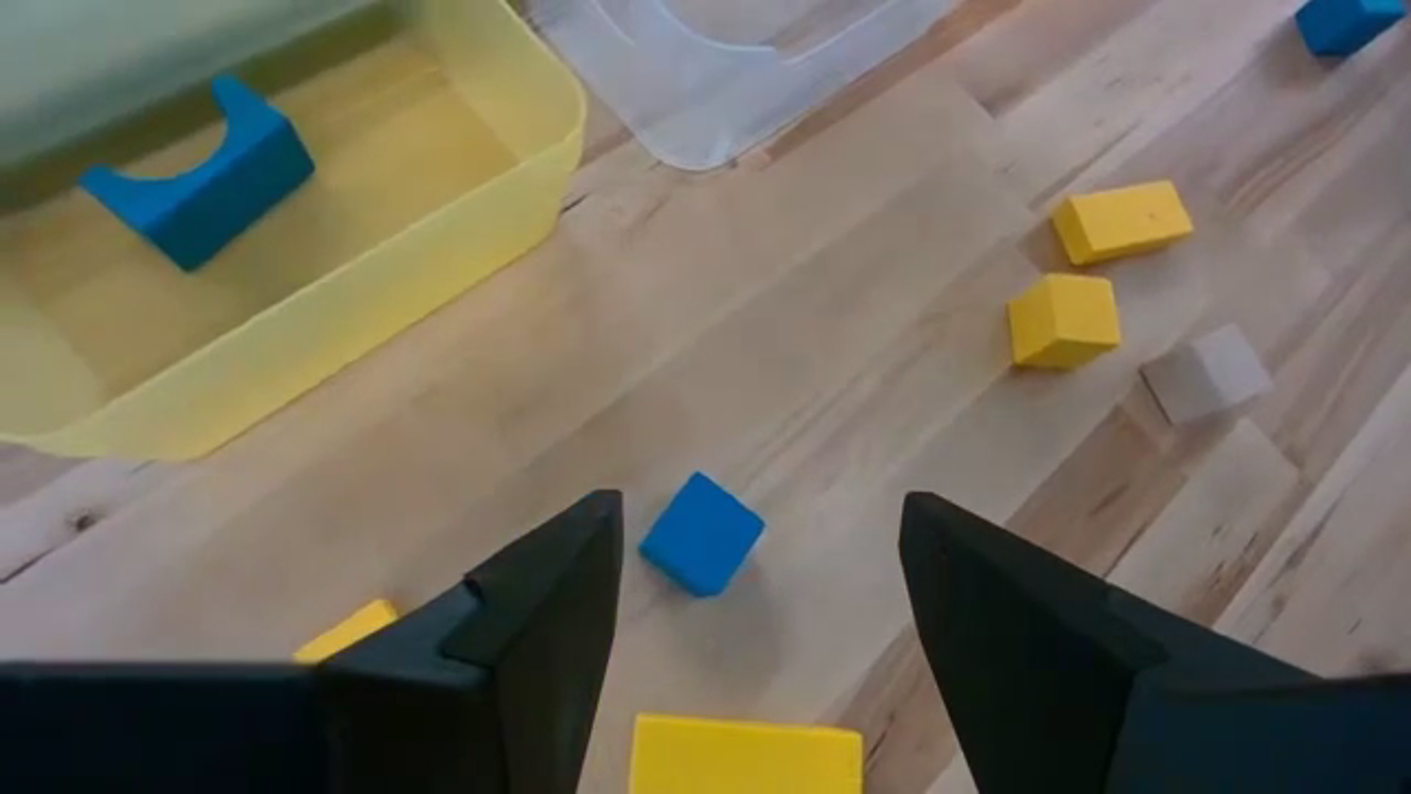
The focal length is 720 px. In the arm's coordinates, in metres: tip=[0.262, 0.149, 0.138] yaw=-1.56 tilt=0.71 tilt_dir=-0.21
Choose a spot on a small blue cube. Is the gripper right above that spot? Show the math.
Small blue cube: at (704, 532)
Where the gripper would land: (663, 600)
Error right in the image ≈ 0.009 m
Error up in the image ≈ 0.020 m
Image right, in the arm's axes = (cos(yaw), sin(yaw)) = (cos(-1.56), sin(-1.56)) = (0.011, -1.000)
Image up, in the arm's axes = (-sin(yaw), cos(yaw)) = (1.000, 0.011)
Move = error right × image right + error up × image up = 0.009 × (0.011, -1.000) + 0.020 × (1.000, 0.011) = (0.020, -0.009) m
Goal = tip + move = (0.262, 0.149) + (0.020, -0.009) = (0.282, 0.140) m
Length of the move = √(0.020² + (-0.009)²) = 0.022 m
Lined up (within 0.02 m)? 0.022 ≥ 0.02, so no
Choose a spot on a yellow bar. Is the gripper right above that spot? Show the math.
Yellow bar: at (746, 757)
Where the gripper would land: (663, 600)
Error right in the image ≈ 0.026 m
Error up in the image ≈ -0.049 m
Image right, in the arm's axes = (cos(yaw), sin(yaw)) = (cos(-1.56), sin(-1.56)) = (0.011, -1.000)
Image up, in the arm's axes = (-sin(yaw), cos(yaw)) = (1.000, 0.011)
Move = error right × image right + error up × image up = 0.026 × (0.011, -1.000) + (-0.049) × (1.000, 0.011) = (-0.049, -0.027) m
Goal = tip + move = (0.262, 0.149) + (-0.049, -0.027) = (0.213, 0.122) m
Length of the move = √((-0.049)² + (-0.027)²) = 0.056 m
Lined up (within 0.02 m)? 0.056 ≥ 0.02, so no
